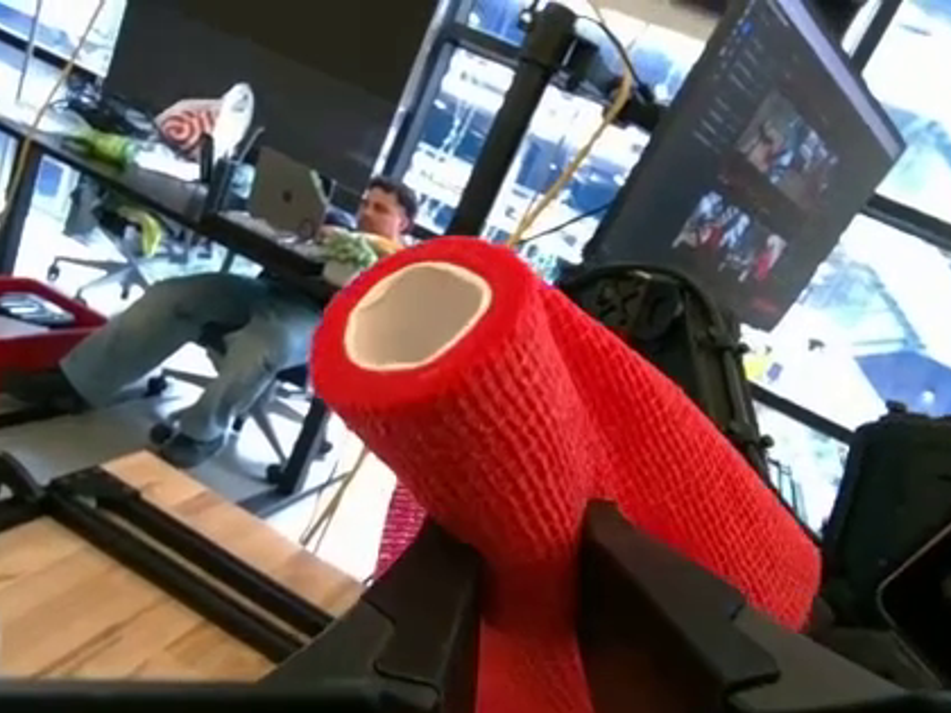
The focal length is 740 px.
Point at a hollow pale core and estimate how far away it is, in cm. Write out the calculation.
Pixel: (422, 313)
Edges: (363, 365), (460, 268)
Span in the image = sqrt((460 - 363)^2 + (365 - 268)^2) = 137 px
Actual span: about 1.8 cm
Depth = focal length * actual span / span in the image = 740 * 1.8 / 137 = 9.7 cm
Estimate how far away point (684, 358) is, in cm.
39.7
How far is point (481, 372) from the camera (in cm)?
8.2
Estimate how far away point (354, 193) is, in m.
3.222
